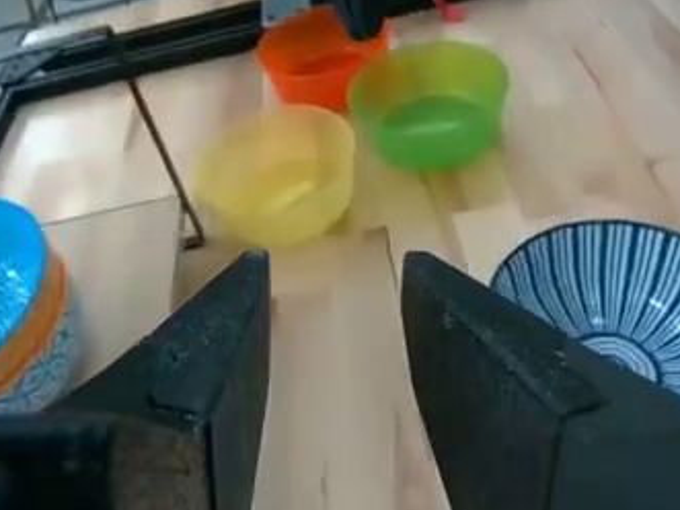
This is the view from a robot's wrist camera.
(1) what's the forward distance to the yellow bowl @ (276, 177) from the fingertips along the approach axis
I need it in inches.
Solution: 15.7 in
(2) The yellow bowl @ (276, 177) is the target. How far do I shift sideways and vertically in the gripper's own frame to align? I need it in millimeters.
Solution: 12 mm left, 136 mm down
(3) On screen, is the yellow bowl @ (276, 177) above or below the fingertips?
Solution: above
